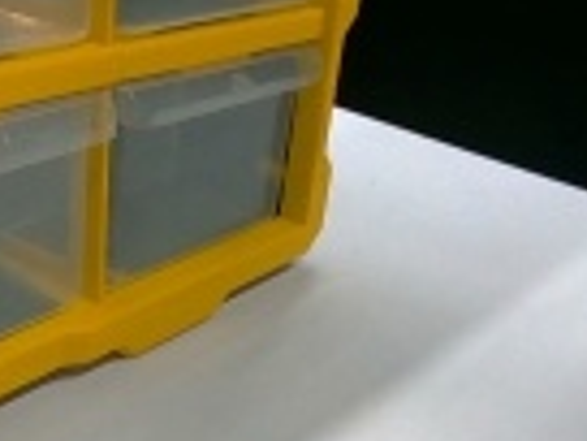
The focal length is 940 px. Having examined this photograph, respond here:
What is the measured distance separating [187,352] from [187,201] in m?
0.06

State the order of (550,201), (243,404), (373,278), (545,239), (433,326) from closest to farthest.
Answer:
(243,404)
(433,326)
(373,278)
(545,239)
(550,201)

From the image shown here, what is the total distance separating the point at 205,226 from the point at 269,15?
0.286 ft

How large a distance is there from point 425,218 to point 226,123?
0.585 ft

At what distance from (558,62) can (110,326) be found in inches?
32.38

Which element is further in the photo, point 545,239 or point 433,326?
point 545,239

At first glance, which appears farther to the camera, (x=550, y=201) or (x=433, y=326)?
(x=550, y=201)

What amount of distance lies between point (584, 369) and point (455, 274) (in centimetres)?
8.6

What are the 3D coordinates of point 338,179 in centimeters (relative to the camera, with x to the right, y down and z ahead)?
(2.5, -2.3, 55.4)

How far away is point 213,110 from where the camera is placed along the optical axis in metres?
0.34

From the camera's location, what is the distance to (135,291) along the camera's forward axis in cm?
35.4

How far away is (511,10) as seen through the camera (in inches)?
42.25

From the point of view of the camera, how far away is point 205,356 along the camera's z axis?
36.4 cm

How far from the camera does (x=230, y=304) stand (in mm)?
405

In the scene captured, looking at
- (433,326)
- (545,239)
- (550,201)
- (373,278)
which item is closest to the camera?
(433,326)

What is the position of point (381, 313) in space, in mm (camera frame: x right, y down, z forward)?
(38, 41, 416)

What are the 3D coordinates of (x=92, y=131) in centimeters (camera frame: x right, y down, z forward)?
(-6.5, -2.8, 30.2)

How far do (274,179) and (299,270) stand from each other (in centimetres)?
4.8

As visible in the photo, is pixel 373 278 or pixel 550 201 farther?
pixel 550 201

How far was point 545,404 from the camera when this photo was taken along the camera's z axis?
1.209 feet

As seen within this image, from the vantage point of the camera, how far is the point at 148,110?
0.32m

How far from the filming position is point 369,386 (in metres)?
0.36

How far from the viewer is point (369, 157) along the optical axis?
1.947 feet
